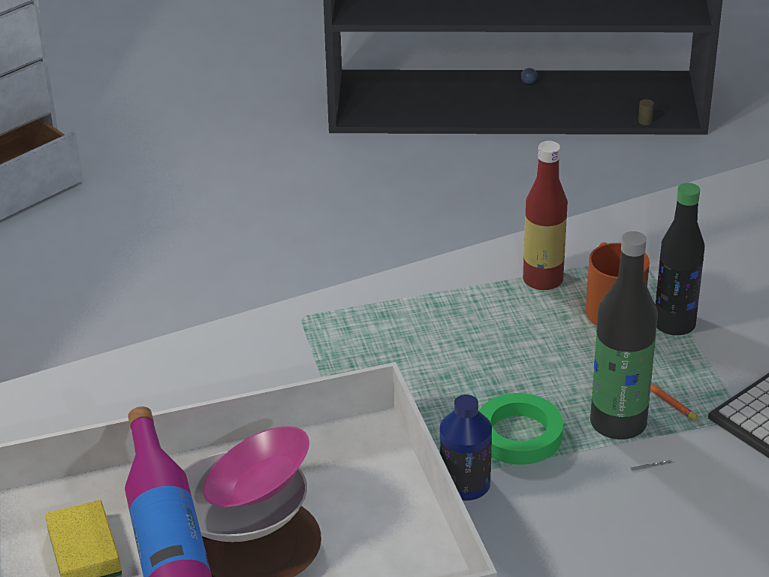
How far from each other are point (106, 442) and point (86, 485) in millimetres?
61

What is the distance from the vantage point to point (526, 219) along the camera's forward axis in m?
2.550

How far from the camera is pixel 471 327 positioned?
99.89 inches

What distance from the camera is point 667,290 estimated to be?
8.115 ft

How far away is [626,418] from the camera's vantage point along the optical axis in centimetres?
232.2

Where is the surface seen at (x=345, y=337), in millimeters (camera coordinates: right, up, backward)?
(-56, -70, -2523)

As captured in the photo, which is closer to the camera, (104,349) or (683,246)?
(683,246)

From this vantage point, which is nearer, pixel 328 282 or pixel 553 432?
pixel 553 432

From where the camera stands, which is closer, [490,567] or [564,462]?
[490,567]

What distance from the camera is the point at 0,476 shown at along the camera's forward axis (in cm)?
226.9

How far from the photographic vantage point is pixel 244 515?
2.203 meters

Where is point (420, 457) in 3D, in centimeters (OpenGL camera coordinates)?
(4.6, -22.0, -230.1)

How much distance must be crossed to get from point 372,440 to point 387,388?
76mm

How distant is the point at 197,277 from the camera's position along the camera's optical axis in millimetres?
3724

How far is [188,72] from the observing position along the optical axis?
14.417 feet

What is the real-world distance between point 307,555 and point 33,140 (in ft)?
7.050

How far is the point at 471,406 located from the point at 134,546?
1.487ft
